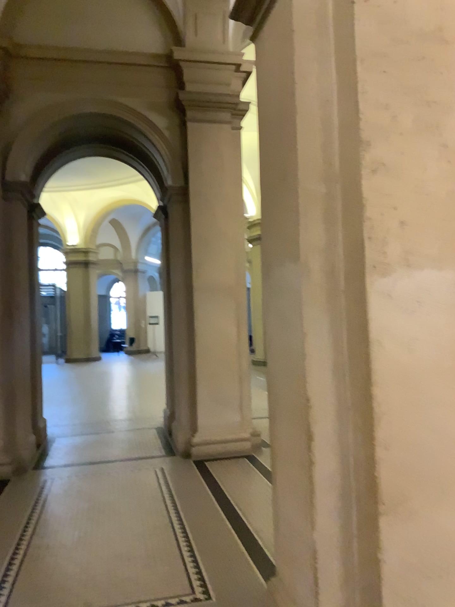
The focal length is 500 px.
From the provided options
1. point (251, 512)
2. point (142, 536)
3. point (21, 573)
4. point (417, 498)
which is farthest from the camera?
point (251, 512)

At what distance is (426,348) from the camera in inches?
78.2

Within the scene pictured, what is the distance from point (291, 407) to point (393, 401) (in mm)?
471

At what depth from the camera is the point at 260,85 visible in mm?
2334

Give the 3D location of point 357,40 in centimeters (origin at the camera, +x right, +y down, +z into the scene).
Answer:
(51, -100, 197)

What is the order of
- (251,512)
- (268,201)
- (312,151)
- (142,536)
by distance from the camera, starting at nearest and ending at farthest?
1. (312,151)
2. (268,201)
3. (142,536)
4. (251,512)

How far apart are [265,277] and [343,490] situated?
1.00 metres

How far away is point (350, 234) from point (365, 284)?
22 cm

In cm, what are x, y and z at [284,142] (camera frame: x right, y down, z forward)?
(26, -70, 229)

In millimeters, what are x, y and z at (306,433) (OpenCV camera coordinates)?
(326, 564, 2078)

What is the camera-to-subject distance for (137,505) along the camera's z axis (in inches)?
166

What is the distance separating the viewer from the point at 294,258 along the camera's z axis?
2277 mm

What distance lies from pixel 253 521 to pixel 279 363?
2066 mm

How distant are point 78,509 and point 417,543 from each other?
3.04 metres

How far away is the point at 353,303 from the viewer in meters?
2.05

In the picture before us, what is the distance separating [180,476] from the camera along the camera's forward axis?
491 centimetres

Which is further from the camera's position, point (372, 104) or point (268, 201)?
point (268, 201)

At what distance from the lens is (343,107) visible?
2.01m

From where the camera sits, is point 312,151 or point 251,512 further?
point 251,512

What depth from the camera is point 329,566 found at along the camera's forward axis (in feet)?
6.65

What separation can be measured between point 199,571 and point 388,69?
2.96m

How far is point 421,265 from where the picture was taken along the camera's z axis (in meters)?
2.00

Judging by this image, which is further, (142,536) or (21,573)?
(142,536)
